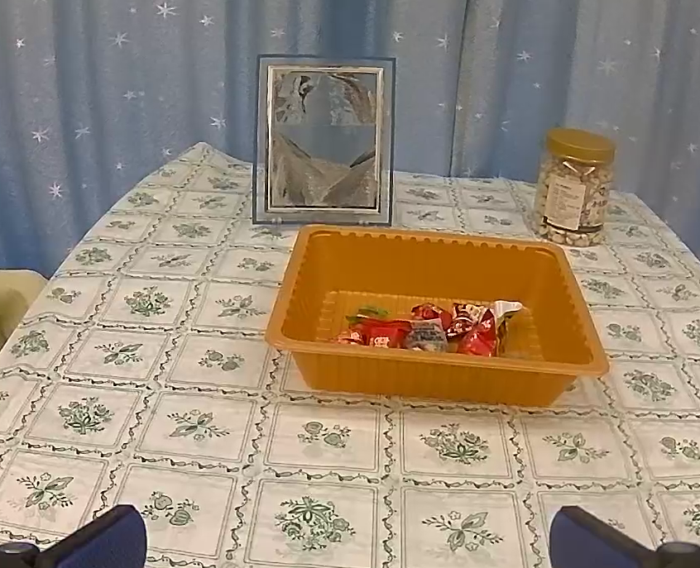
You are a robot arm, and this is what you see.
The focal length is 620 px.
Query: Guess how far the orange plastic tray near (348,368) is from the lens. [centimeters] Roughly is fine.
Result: around 49 centimeters
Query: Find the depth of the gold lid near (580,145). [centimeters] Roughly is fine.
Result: around 75 centimeters
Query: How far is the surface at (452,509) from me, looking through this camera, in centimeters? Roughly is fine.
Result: around 41 centimeters
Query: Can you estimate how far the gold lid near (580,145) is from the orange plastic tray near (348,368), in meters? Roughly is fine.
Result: around 0.47 meters
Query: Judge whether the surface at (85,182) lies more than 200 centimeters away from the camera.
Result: no
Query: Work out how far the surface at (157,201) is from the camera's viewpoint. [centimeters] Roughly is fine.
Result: around 85 centimeters
